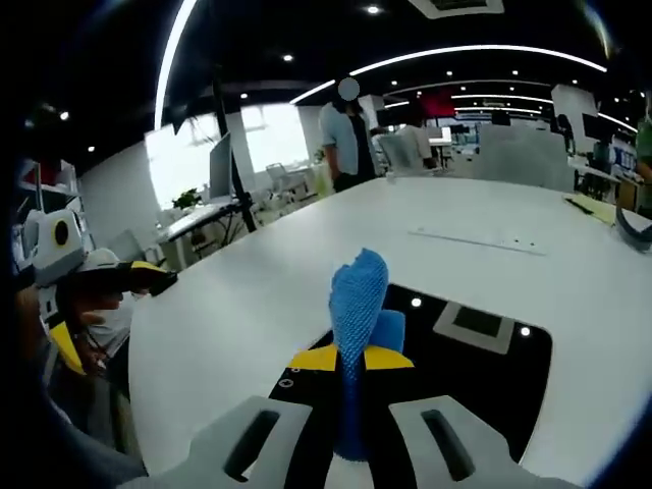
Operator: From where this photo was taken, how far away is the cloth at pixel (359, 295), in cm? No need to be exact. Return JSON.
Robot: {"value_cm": 12}
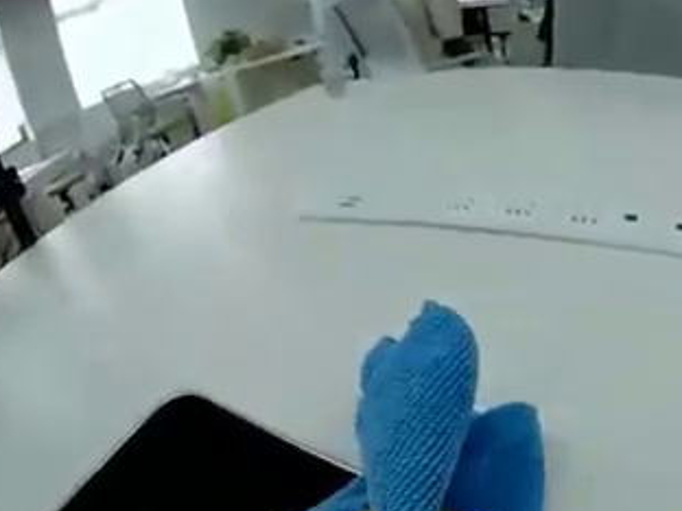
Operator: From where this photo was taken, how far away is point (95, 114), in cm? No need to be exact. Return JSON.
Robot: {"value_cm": 401}
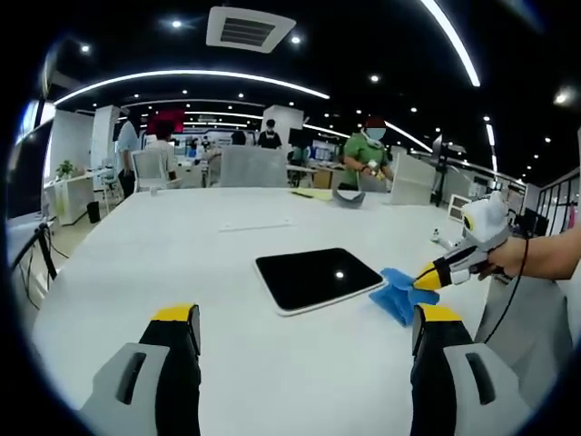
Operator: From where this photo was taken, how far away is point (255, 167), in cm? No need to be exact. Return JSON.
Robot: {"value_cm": 117}
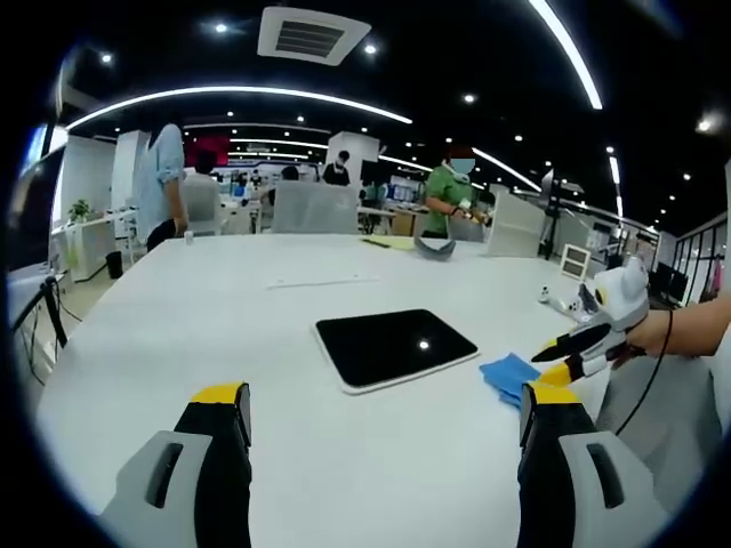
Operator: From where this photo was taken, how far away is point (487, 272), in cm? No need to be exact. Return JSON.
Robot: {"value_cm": 89}
